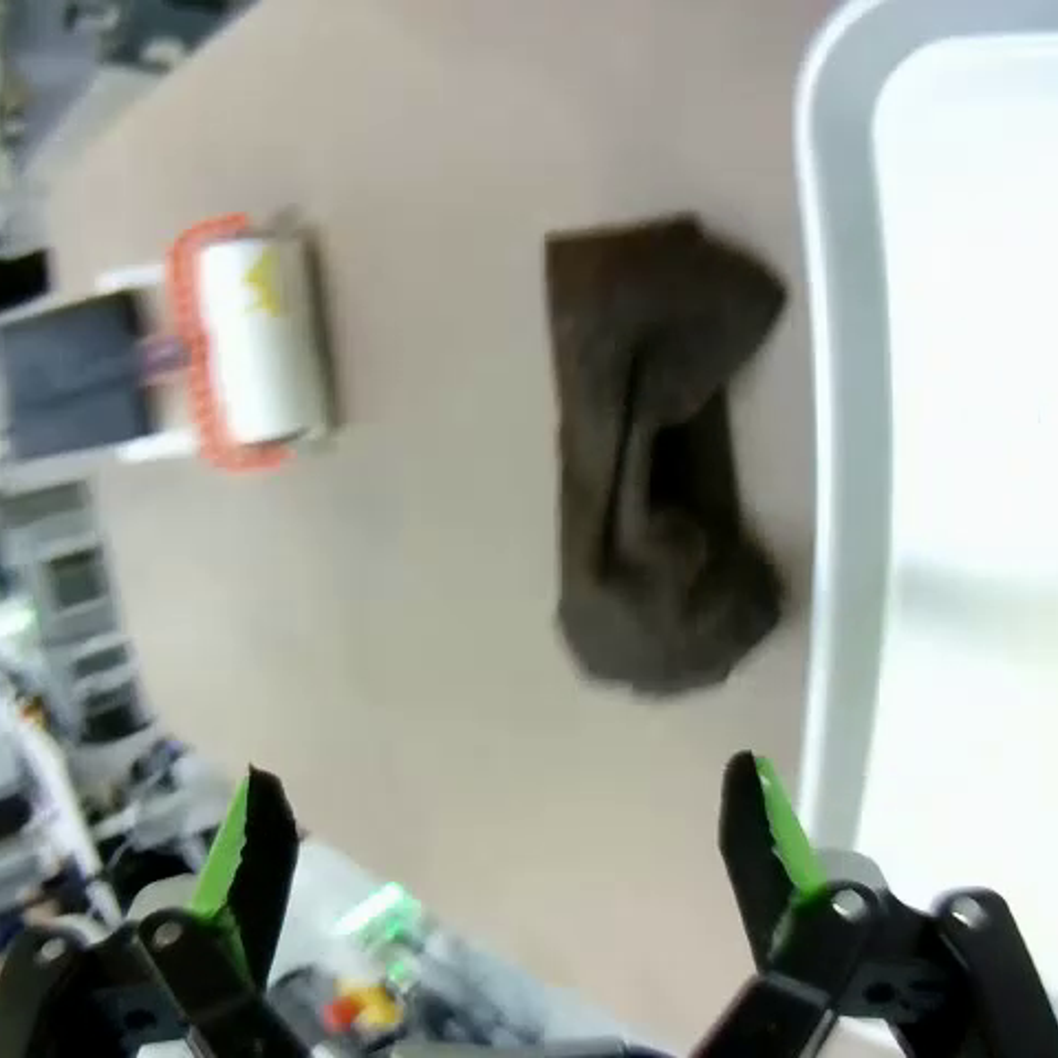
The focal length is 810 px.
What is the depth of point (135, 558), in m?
0.734
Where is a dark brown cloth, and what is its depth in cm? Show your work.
Pixel: (662, 532)
Opposite edges: (661, 219), (680, 693)
Size in pixels = sqrt((680 - 661)^2 + (693 - 219)^2) = 474 px
Physical size ≈ 16.6 cm
Distance from the camera = focal length * physical size / size in pixels = 810 * 16.6 / 474 = 28.4 cm
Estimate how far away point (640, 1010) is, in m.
0.382
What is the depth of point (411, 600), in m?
0.426
